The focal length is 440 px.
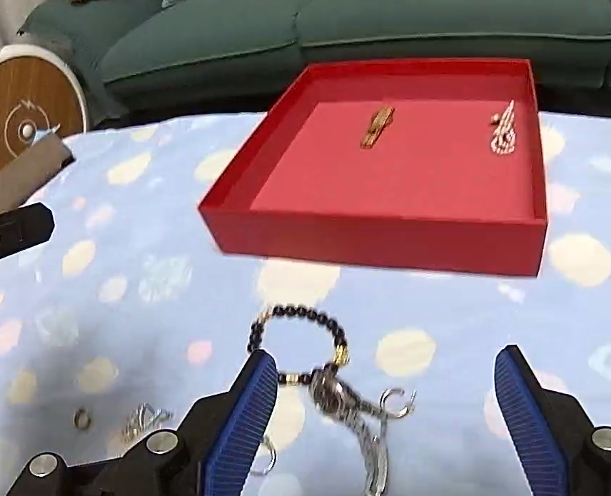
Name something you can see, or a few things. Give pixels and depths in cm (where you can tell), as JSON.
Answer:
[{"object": "pearl bracelet", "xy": [504, 128]}, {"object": "dark bead bracelet", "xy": [297, 338]}, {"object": "gold bracelet", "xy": [378, 128]}, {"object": "silver watch", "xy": [361, 417], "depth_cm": 22.5}, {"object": "red tray", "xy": [382, 243], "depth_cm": 27.5}]

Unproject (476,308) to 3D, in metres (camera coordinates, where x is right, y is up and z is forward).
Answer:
(0.103, -0.038, 0.251)

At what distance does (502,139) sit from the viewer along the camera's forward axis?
0.349m

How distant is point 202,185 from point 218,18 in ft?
2.681

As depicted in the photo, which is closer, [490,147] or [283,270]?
[283,270]

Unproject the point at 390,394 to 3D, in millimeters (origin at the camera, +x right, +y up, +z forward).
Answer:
(45, -81, 230)

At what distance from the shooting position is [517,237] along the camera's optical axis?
0.758 ft

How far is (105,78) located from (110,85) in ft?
0.099

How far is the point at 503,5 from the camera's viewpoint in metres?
0.722

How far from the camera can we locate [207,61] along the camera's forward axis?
3.407 feet

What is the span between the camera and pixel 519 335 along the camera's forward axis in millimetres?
229

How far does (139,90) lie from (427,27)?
85.3 centimetres

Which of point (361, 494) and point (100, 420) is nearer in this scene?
point (361, 494)

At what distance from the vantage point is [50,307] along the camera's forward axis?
0.370 metres

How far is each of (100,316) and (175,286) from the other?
0.254 feet

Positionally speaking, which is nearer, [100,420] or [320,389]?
[320,389]

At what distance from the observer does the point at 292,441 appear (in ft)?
0.746

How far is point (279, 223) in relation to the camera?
0.966 feet
